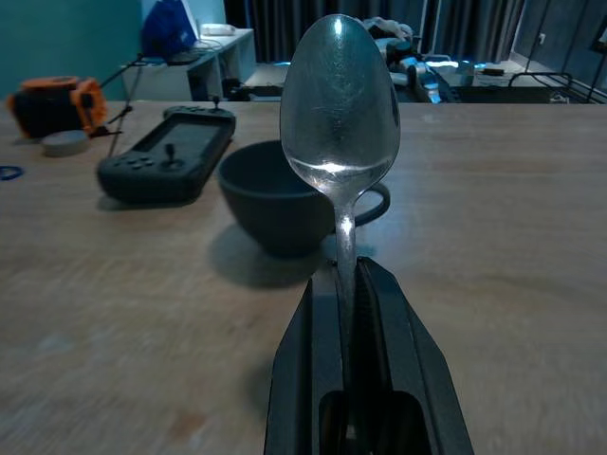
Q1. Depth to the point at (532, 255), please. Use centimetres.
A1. 29.4 cm

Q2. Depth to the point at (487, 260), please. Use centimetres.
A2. 28.7 cm

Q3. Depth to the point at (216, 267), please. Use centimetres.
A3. 28.6 cm

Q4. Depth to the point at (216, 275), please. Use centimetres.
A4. 27.9 cm

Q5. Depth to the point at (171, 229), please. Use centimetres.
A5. 33.0 cm

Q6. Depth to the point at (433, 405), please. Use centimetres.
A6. 6.5 cm

